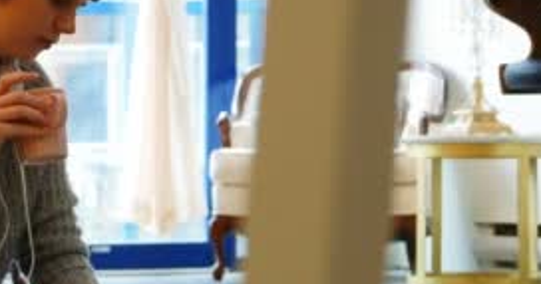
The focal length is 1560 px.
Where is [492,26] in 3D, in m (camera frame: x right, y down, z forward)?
(0.82, -0.43, 5.73)

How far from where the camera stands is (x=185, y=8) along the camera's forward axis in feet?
19.3

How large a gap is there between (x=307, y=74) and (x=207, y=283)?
4.97 m

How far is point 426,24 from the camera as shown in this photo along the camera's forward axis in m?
6.12

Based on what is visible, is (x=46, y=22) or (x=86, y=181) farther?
(x=86, y=181)

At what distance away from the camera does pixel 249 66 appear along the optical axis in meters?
6.10

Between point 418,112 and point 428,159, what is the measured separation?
0.42m

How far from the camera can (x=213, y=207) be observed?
18.3 feet

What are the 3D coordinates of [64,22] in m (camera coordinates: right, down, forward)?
(-0.27, -0.16, 2.05)

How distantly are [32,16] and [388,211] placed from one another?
1.62 meters

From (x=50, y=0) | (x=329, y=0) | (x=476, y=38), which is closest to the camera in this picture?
(x=329, y=0)

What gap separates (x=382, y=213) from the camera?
1.48ft

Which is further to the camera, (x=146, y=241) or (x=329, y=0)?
(x=146, y=241)

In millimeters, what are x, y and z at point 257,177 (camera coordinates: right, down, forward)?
(-4, 10, 448)

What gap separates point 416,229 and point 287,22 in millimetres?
4951

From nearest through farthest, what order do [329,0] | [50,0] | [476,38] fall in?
[329,0], [50,0], [476,38]

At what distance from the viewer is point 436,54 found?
600cm

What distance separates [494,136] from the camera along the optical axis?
4.68 m

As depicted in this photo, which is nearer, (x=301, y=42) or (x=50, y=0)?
(x=301, y=42)

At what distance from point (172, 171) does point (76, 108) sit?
1.59 ft

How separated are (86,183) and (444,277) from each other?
5.55ft

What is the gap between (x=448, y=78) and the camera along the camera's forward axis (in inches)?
230

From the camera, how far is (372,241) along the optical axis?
17.6 inches
